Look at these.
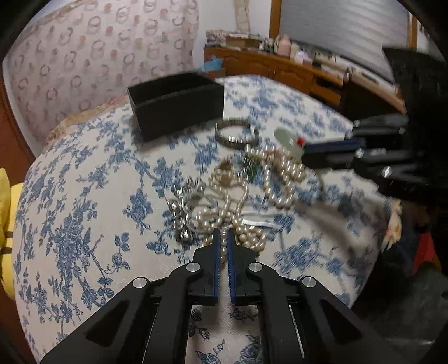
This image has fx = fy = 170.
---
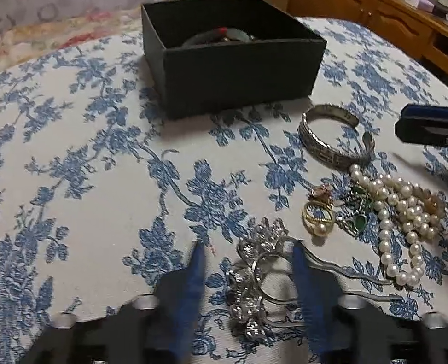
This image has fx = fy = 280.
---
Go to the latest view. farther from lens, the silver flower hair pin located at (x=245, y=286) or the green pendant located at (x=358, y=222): The green pendant
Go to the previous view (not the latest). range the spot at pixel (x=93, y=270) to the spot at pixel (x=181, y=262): 86 millimeters
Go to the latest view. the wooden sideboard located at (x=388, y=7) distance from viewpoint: 1042 millimeters
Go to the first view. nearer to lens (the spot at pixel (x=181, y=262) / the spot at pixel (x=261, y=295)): The spot at pixel (x=261, y=295)
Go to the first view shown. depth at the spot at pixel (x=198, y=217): 146 millimeters
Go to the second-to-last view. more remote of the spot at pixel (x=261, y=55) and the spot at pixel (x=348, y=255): The spot at pixel (x=261, y=55)
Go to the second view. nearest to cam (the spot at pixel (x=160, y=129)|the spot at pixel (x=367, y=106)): The spot at pixel (x=160, y=129)
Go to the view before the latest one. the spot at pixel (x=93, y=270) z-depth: 108 millimeters
